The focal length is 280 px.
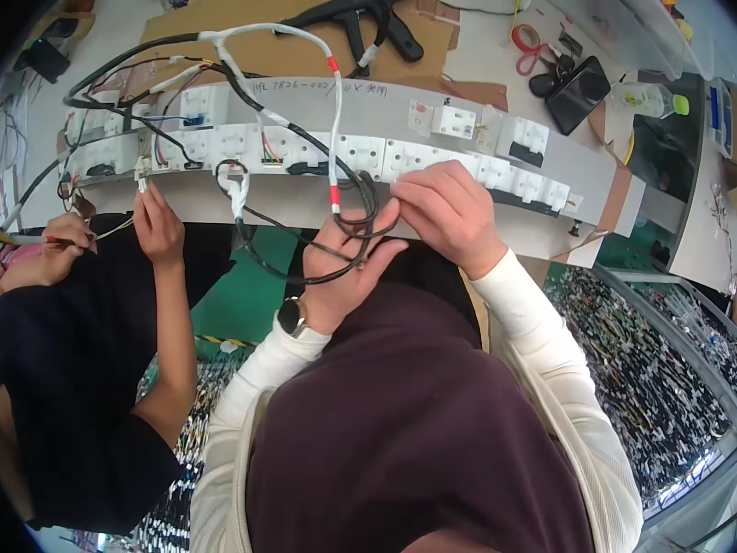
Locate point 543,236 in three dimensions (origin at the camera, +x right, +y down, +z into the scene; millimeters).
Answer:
(305, -73, 424)

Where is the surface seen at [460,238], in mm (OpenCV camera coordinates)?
(78, -32, 229)

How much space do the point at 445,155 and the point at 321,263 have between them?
0.164 metres

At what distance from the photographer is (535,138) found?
24.0cm

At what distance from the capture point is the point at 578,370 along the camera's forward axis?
0.887 ft

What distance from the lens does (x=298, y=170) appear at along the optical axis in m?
0.267

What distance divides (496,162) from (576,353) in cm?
27.1

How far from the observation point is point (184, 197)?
0.409 meters

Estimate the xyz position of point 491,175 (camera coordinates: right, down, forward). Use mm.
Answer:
(128, -108, 265)

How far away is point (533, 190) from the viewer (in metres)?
0.263

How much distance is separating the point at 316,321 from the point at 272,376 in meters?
0.083

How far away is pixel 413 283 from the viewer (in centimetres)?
47.6

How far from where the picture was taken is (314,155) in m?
0.253

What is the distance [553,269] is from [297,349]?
5.568 ft

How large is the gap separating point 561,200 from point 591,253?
1.005 ft

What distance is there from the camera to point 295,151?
0.254 m

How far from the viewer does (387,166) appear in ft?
0.878
